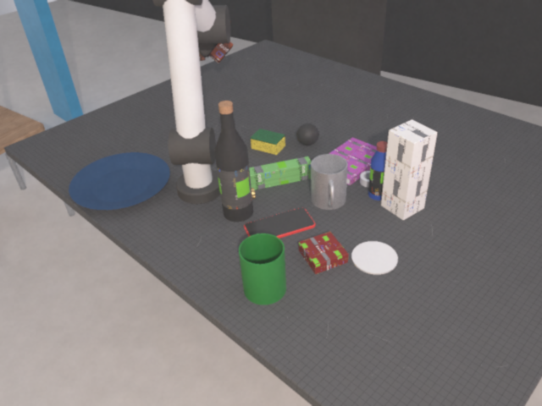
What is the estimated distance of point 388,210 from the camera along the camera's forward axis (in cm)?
124.5

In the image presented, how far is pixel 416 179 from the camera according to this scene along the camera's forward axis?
1.16 m

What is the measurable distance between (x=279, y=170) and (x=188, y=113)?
0.925 ft

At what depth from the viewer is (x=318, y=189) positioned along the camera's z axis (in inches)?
48.51

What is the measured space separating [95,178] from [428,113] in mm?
1040

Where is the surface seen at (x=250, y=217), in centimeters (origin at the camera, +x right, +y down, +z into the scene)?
(-5.1, 3.7, 125.2)

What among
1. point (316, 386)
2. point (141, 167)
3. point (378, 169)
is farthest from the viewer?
point (141, 167)

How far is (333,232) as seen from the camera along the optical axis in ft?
3.92

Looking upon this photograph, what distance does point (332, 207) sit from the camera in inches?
49.47

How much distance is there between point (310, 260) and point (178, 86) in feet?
1.65

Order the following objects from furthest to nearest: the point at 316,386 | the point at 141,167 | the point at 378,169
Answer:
the point at 141,167, the point at 378,169, the point at 316,386

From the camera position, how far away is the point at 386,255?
1.12 meters

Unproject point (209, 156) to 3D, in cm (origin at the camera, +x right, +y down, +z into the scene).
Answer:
(-14.9, -11.2, 122.8)

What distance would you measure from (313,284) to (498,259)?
1.353 feet

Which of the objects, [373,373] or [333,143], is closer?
[373,373]

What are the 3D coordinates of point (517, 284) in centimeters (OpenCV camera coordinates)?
(51.1, 17.0, 103.5)

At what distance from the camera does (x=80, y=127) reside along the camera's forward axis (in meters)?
1.66

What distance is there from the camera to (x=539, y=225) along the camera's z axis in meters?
1.17

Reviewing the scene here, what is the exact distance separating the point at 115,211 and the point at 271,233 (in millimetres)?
415

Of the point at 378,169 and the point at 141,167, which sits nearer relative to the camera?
the point at 378,169

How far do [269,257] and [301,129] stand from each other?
524 millimetres

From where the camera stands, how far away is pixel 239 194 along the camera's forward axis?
119.1 centimetres

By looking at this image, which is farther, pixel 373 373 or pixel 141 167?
pixel 141 167
